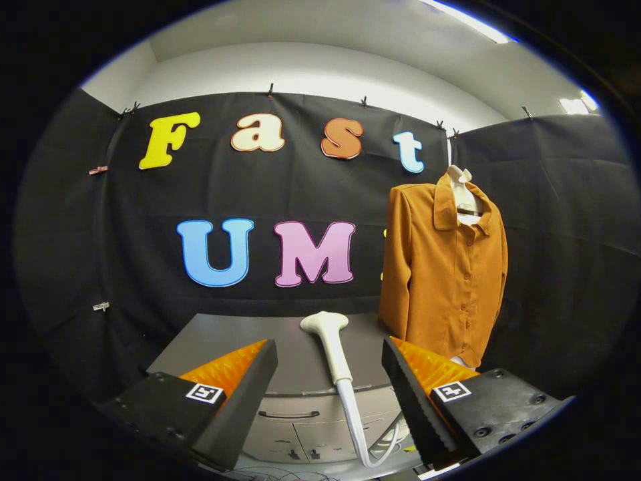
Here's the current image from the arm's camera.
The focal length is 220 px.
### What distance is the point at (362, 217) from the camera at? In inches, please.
38.4 in

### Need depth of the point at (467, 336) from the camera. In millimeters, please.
448 mm

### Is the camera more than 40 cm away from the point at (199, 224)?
yes

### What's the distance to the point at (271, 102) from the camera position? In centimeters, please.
79.6 cm

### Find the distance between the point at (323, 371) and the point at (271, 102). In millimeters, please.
1125 mm

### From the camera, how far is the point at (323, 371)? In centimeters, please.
32.3 cm

